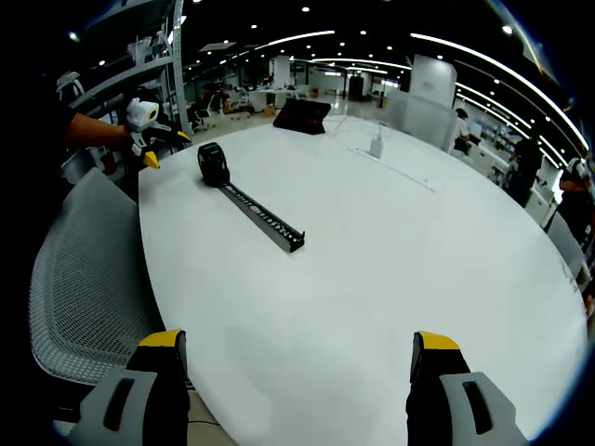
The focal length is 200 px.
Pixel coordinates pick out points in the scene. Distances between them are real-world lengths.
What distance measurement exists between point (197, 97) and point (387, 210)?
5600mm

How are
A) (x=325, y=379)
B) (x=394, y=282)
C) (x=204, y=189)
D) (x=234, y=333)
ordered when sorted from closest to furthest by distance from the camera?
(x=325, y=379) < (x=234, y=333) < (x=394, y=282) < (x=204, y=189)

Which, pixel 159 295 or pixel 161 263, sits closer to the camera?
pixel 159 295

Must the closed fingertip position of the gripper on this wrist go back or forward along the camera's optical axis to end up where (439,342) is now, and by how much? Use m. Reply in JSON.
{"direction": "back", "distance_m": 0.049}

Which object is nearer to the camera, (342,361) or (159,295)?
(342,361)

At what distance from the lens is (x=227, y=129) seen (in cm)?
304.5

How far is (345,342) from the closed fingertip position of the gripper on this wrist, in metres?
0.07

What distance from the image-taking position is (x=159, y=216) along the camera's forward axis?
305 mm

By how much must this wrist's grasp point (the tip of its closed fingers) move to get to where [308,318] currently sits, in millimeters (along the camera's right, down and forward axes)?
(5, 22, 64)

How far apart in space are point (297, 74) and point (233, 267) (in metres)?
6.00

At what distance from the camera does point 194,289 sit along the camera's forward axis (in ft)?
0.69

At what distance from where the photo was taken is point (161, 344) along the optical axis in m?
0.07

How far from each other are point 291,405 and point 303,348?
59mm

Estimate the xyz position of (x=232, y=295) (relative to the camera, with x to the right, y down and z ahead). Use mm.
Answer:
(-75, 67, 207)

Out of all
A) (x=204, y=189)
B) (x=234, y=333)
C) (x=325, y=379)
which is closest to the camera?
(x=325, y=379)

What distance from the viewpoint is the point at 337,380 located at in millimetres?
143

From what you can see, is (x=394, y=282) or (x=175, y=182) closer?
(x=394, y=282)

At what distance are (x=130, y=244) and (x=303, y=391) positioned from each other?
36.7 centimetres

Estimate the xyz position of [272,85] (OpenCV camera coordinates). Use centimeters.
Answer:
(-64.7, -368.3, 373.9)

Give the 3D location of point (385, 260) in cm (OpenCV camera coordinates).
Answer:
(11.2, 3.2, 24.0)

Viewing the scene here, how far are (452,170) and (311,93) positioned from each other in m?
5.57

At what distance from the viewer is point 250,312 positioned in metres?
0.19

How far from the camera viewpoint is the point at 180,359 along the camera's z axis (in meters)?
0.07

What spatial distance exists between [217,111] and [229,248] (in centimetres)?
517.5

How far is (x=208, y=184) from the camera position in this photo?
1.231 feet

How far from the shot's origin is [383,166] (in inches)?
16.91

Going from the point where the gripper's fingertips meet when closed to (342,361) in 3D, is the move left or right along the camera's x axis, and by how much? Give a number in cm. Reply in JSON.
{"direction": "right", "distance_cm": 3.7}
